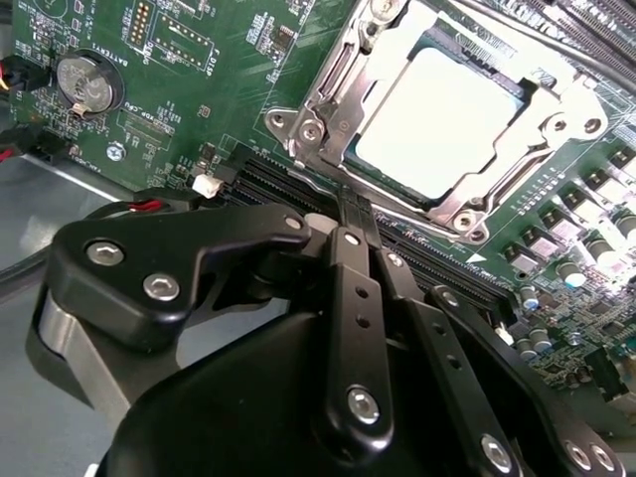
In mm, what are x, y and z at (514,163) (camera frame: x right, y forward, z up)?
(70, 139, 26)

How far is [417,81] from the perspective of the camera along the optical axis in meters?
0.124

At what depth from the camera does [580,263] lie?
16.6 centimetres

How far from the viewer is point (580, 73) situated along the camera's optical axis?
0.402ft

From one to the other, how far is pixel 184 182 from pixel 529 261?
0.485 ft

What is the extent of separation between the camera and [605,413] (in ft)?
0.623

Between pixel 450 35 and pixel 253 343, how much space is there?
10.7cm

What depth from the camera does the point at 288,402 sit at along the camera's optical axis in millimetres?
67

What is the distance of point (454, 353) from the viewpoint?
0.287 feet

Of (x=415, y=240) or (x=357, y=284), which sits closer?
(x=357, y=284)

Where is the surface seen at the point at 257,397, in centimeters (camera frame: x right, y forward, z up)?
(-1.0, 6.5, -2.7)

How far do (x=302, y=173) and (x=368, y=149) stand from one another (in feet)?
0.097

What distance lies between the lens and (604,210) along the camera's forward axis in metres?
0.151

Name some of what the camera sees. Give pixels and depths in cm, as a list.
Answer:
- cpu cover (323,104): 13.5 cm
- coin battery (84,81): 13.9 cm
- green motherboard (200,89): 14.2 cm

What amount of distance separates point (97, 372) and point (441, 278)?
0.146 meters

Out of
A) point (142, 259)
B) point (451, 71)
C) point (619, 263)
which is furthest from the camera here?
point (619, 263)

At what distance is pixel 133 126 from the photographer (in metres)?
0.154

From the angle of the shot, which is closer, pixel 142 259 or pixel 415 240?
pixel 142 259
